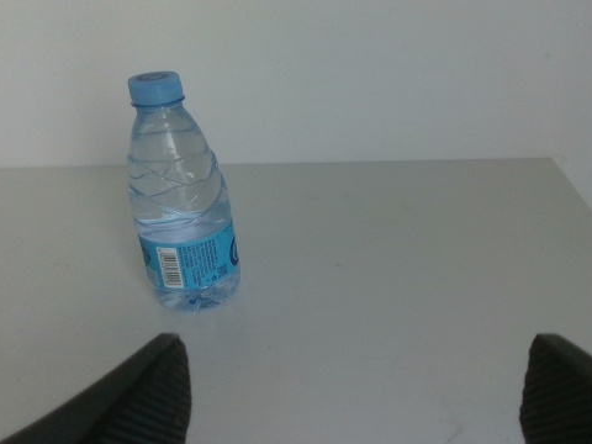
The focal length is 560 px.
1. From this vantage point, how far off is the point at 80,341?
approximately 0.392 meters
2. Can you tell me which is farther away, the point at 249,49 or the point at 301,395?
the point at 249,49
3. The point at 328,191: less than 0.93 meters from camera? Yes or no?
yes
4. How far is the point at 130,67 from where the picture was taken?
approximately 0.595 meters
5. How far into the scene is the point at 115,83, counting from the camera?
approximately 0.605 meters
6. Please tell me the depth of the point at 322,209 as seen from the camera.
approximately 0.548 meters
